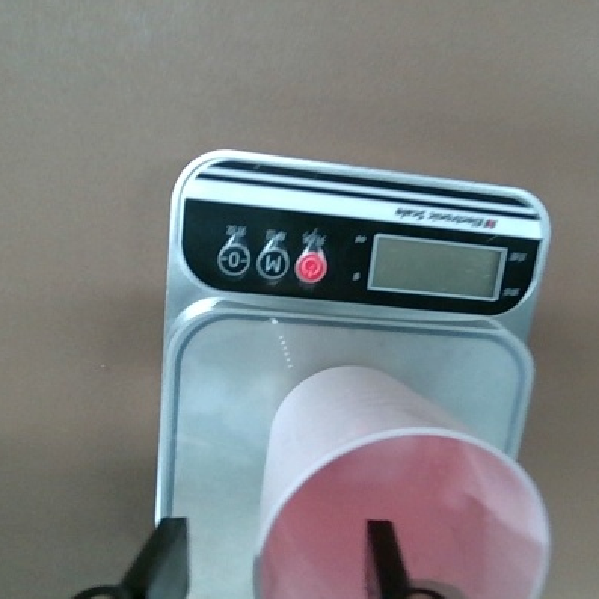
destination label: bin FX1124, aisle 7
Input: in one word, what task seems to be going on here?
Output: weighing
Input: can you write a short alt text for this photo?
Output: a pink cup on an electronic scale, seen from above with gripper fingers at the bottom edge.
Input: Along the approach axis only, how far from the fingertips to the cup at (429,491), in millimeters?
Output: 59 millimetres.
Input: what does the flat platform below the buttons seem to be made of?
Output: it looks like shiny metal, probably stainless steel.
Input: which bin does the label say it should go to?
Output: it should go to bin FX1124.
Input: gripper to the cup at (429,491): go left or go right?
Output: Right.
